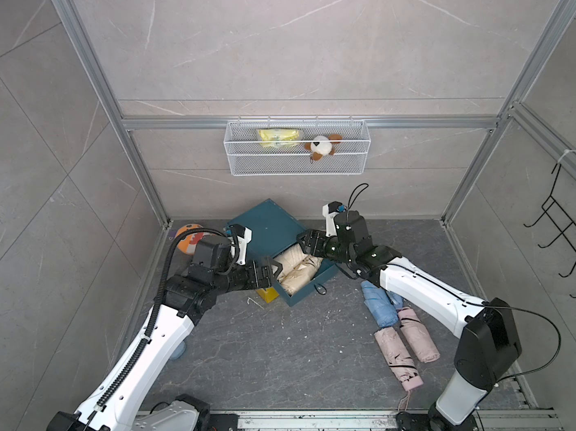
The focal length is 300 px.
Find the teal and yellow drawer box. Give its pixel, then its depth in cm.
(273, 229), 89.4 cm
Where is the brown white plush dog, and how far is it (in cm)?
(321, 145), 87.0 cm
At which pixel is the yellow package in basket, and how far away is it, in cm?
(268, 137), 85.4 cm
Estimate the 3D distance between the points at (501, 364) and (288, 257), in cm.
52.8
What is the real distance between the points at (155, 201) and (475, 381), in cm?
114.3
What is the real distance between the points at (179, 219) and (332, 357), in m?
0.82
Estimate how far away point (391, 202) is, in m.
1.22
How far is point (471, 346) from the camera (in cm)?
45.7
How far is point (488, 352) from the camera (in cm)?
45.3
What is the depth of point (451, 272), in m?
1.07
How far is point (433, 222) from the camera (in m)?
1.25
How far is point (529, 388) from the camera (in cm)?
85.9
